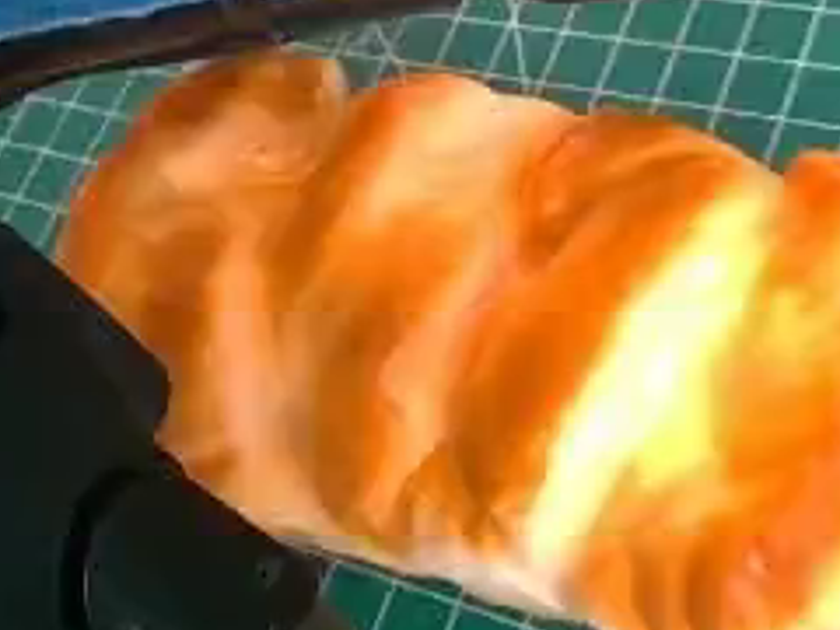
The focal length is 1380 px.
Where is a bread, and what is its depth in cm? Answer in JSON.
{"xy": [614, 376], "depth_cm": 13.8}
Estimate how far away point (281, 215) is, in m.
0.160
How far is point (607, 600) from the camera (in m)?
0.138
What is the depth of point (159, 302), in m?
0.156
